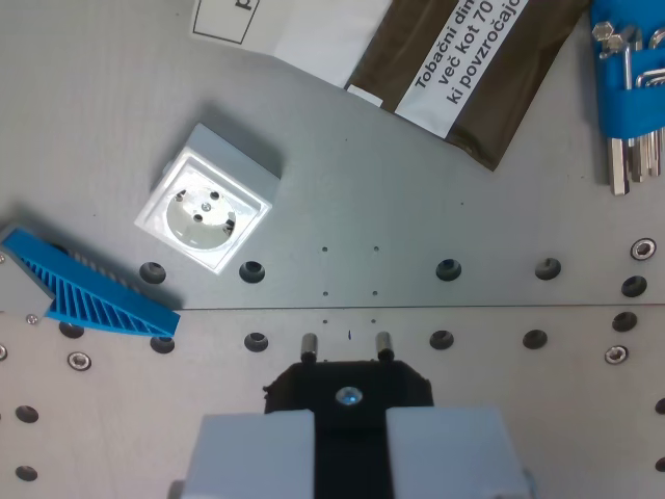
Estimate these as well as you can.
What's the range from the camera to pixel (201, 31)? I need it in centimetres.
33.0 cm
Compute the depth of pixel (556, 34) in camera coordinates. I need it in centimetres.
35.4 cm
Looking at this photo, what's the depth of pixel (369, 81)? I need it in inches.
15.1 in
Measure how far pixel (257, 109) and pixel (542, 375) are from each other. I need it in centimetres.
29.0 cm
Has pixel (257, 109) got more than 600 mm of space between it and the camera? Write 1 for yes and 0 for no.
0
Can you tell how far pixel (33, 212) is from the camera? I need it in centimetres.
42.4 cm
